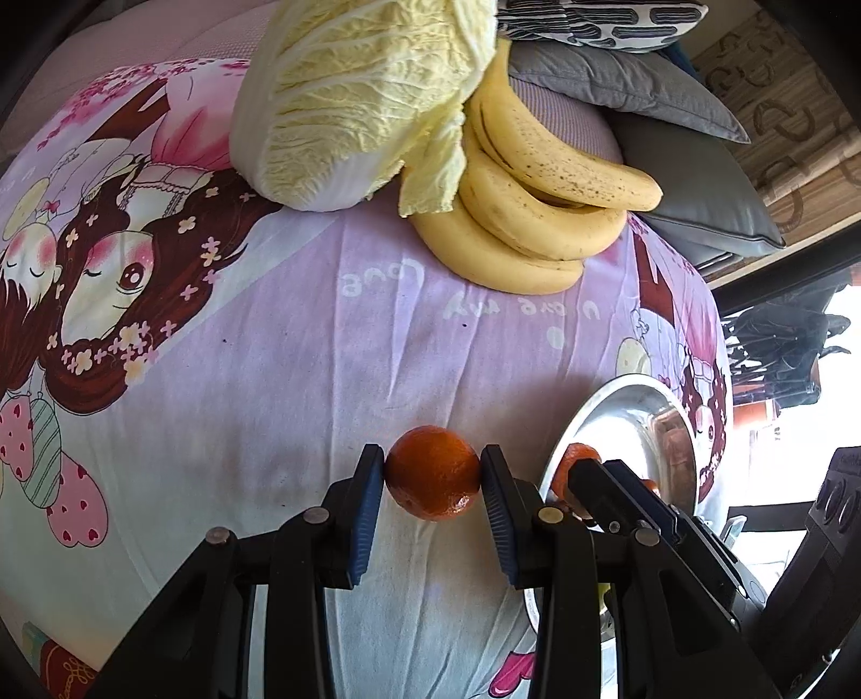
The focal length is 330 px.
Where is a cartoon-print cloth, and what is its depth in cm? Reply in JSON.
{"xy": [322, 349], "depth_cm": 17.5}
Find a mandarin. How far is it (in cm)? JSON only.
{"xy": [432, 482], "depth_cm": 10.8}
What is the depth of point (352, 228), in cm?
19.6
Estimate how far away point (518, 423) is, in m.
0.211
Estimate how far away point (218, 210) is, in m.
0.165
